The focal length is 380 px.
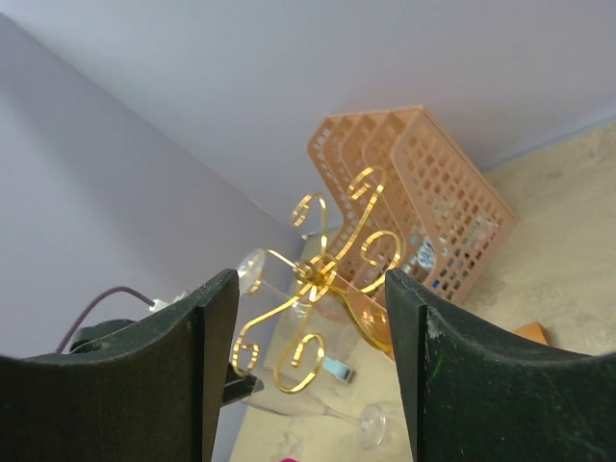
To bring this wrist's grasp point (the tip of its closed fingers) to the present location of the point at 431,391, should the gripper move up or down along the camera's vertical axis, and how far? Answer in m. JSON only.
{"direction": "down", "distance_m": 0.022}

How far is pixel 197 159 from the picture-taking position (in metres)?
1.04

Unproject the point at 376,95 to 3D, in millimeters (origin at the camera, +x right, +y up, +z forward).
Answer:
(121, 272, 730)

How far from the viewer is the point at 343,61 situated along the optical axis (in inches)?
27.21

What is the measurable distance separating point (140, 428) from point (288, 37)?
0.73m

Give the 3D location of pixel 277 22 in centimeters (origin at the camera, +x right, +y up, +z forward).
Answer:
(-6.5, 38.0, 66.6)

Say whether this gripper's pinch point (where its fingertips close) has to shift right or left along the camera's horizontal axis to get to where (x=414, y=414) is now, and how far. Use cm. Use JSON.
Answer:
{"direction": "right", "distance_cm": 3.0}

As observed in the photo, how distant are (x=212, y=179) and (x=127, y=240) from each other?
0.946ft

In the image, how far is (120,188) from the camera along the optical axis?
0.90m

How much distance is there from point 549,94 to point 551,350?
2.328 feet

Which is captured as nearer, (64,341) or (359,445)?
(359,445)

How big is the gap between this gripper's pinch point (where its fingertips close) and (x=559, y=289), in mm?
503

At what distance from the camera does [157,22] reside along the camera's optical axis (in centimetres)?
73.1

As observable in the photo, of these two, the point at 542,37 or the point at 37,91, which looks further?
the point at 37,91

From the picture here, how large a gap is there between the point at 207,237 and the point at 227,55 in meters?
0.46

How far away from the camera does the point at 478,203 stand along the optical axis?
0.59 metres

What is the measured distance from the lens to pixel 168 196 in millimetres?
966

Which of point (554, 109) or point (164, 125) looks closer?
point (554, 109)

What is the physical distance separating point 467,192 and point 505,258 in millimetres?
131

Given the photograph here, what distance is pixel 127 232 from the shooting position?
882 mm

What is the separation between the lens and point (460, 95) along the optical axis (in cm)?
67.9

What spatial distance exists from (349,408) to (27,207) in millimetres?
760

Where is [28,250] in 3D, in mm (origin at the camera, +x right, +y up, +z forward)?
(-579, -29, 755)

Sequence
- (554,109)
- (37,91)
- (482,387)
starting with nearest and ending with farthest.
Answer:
(482,387)
(554,109)
(37,91)

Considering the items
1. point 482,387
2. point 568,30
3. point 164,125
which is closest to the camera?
point 482,387

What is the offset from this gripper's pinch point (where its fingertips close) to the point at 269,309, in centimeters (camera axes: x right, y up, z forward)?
(-12.6, -18.9, 91.0)

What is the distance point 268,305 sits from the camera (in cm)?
106.0
